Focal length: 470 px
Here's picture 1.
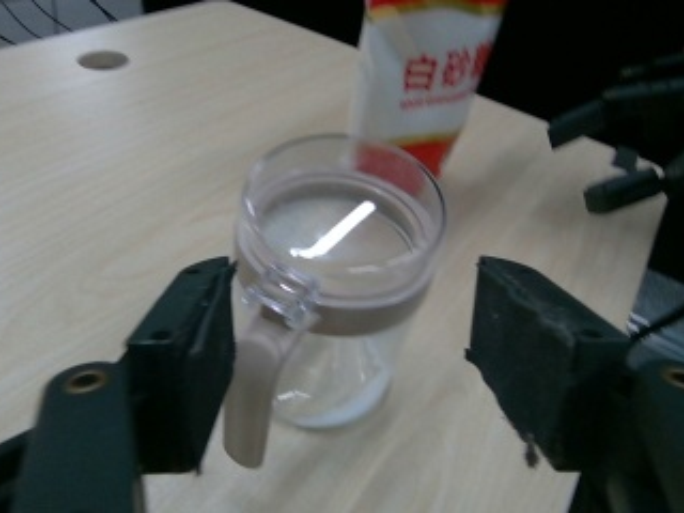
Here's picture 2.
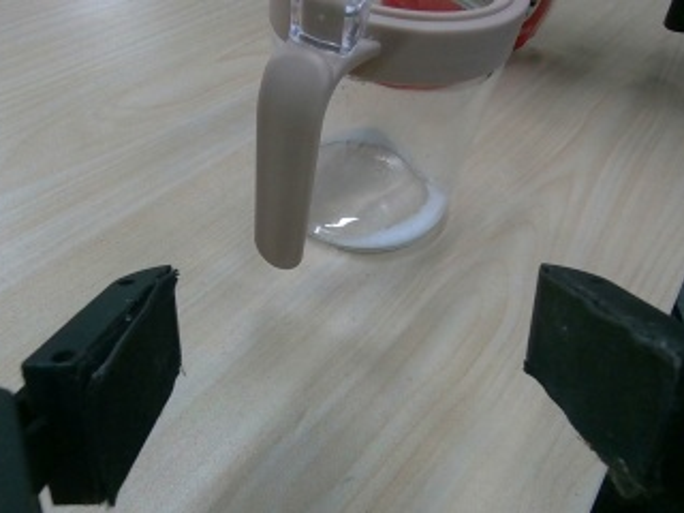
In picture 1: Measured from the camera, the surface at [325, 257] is 0.174 m away.
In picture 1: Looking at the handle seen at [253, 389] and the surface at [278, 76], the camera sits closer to the handle seen at [253, 389].
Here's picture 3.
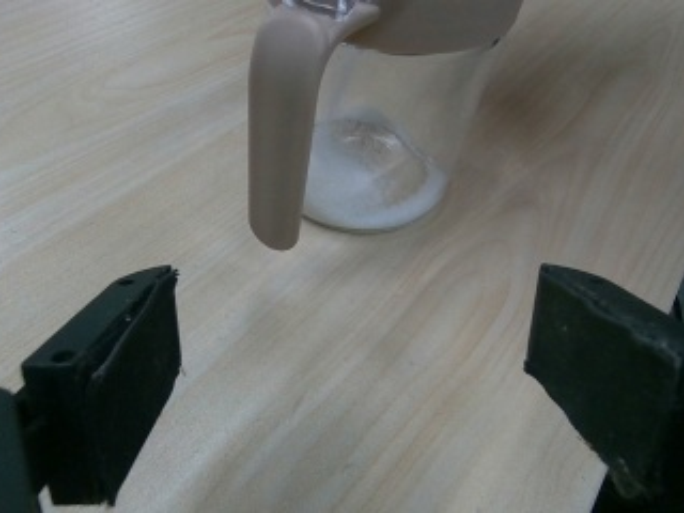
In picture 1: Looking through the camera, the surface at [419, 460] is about 0.218 m away.
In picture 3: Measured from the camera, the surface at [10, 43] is 0.240 m away.
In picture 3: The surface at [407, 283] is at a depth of 0.177 m.
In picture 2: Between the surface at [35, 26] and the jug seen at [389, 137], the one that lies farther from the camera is the surface at [35, 26].
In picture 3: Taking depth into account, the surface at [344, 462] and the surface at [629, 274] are 0.139 m apart.
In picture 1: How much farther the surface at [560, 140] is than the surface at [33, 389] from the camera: 0.157 m.
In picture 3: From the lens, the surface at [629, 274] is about 0.192 m away.
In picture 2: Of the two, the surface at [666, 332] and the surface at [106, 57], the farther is the surface at [106, 57].
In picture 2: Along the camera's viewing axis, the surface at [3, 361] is 0.146 m out.
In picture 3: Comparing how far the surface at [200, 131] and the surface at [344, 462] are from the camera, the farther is the surface at [200, 131].
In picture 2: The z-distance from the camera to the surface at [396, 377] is 0.161 m.
